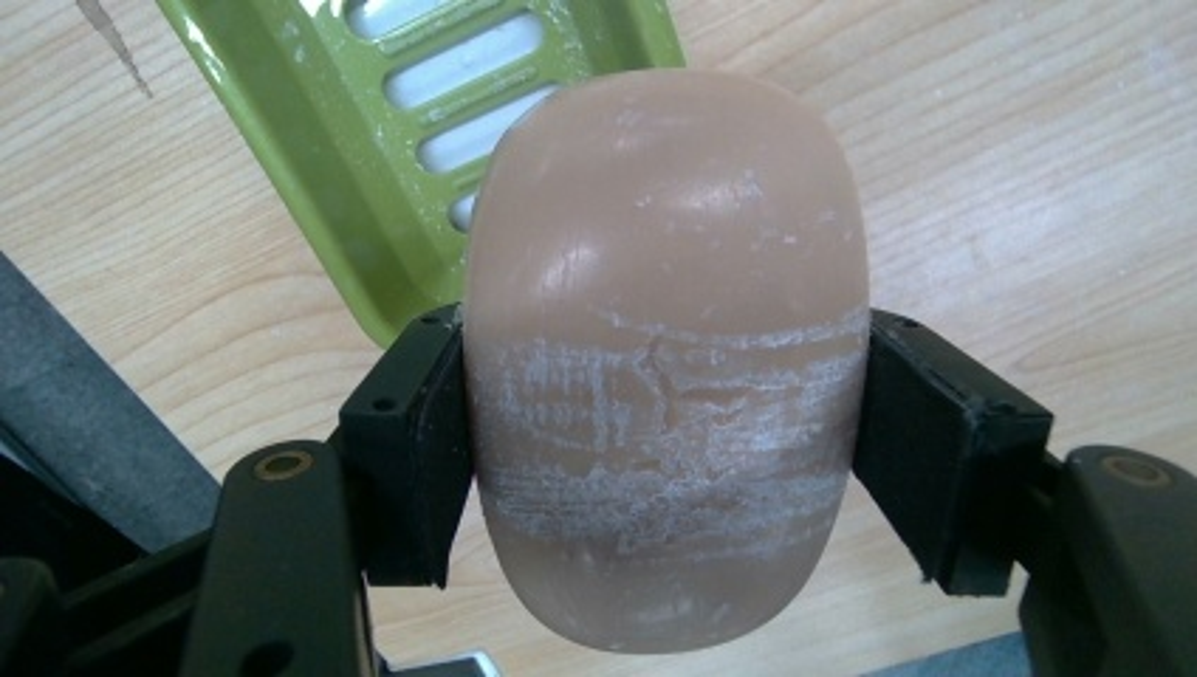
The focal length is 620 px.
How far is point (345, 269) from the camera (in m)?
0.143
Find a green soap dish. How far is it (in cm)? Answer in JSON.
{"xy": [376, 91], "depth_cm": 15.0}
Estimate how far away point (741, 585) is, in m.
0.080
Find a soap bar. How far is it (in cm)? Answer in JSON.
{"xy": [667, 275], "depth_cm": 6.3}
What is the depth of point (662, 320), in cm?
6.4
